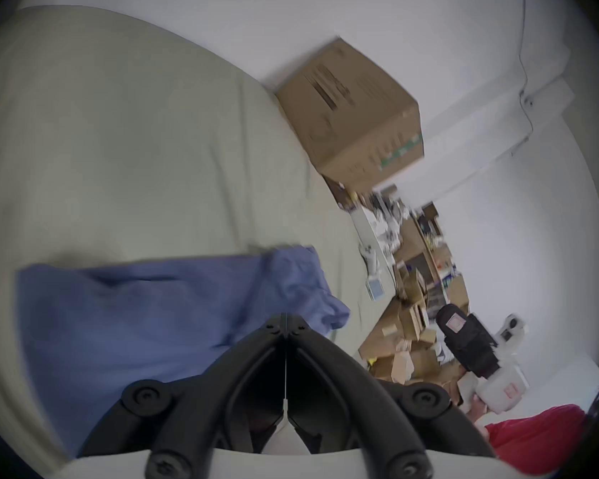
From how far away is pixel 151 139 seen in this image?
23.0cm

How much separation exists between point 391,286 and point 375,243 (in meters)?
0.272

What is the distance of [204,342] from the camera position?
7.37 inches

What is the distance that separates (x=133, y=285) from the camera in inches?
5.86

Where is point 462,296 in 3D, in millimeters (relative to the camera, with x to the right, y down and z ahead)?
(2142, 784, 2064)

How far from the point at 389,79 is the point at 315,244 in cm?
73.5

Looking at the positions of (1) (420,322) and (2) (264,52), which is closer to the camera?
(2) (264,52)

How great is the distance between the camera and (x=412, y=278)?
4.731 feet

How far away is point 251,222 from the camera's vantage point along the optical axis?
34.4 centimetres

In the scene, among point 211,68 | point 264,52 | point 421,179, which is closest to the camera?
point 211,68

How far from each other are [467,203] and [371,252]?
9.905ft

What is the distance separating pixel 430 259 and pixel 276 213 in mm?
2255

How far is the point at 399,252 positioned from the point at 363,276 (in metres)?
1.158

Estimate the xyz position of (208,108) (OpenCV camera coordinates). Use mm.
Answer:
(-213, -310, 380)

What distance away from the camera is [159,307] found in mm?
161

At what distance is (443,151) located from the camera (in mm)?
2151

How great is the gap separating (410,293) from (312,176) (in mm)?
1271

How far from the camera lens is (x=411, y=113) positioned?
59.9 centimetres

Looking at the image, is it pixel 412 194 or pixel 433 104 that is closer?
pixel 433 104

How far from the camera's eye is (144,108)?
9.06 inches

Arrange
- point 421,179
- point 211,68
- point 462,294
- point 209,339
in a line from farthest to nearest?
point 421,179, point 462,294, point 211,68, point 209,339

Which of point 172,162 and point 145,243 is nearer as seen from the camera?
point 145,243

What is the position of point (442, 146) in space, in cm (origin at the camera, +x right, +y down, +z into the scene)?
(189.1, -117.3, 205.6)
